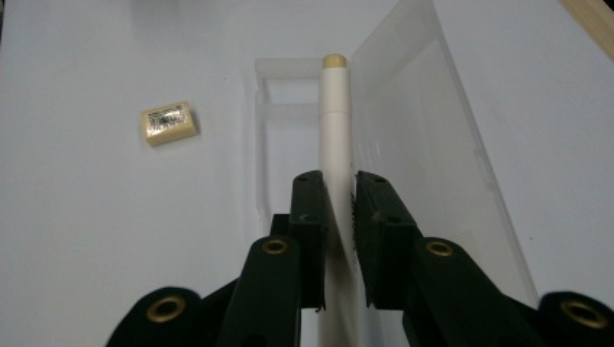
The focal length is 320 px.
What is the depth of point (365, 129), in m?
0.23
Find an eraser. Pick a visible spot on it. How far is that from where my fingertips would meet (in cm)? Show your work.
Where the fingertips would meet: at (331, 191), depth ≈ 11.2 cm
Eraser: at (167, 122), depth ≈ 21.3 cm
Ahead = object depth − fingertip depth = 21.3 − 11.2 = 10.1 cm
Right of the fingertips ≈ -10.3 cm
Down from the fingertips ≈ -4.1 cm
Straight-line distance = √(ahead² + right² + down²) = √(10.1² + (-10.3)² + (-4.1)²) = 15.0 cm
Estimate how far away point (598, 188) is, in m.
0.23
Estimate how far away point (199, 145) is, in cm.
22.2
